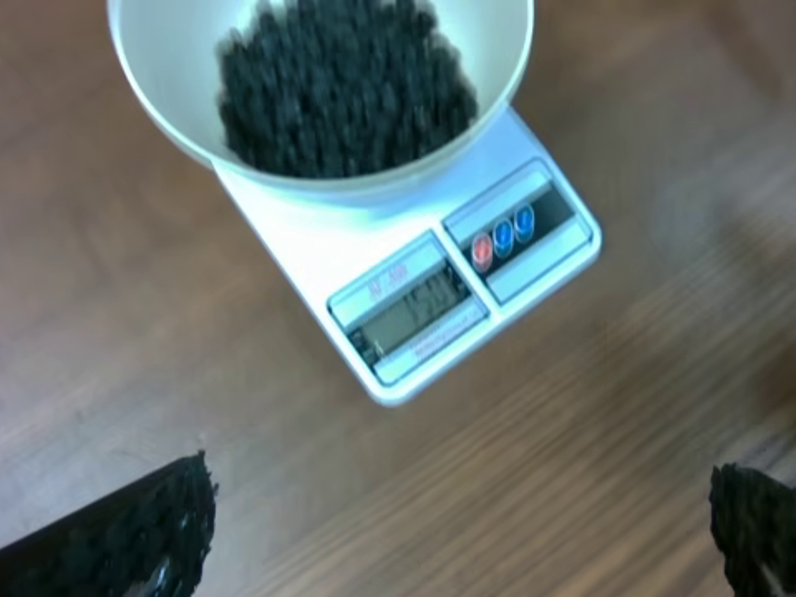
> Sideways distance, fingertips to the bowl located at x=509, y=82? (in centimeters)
1.4 cm right
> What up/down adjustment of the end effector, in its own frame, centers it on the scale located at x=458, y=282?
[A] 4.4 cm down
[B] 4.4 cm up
A
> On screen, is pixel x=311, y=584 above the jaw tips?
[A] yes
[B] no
B
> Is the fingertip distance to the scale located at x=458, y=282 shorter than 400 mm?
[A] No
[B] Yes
B
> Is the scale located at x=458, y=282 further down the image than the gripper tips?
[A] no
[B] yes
A
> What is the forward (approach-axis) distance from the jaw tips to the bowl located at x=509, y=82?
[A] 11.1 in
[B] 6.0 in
B
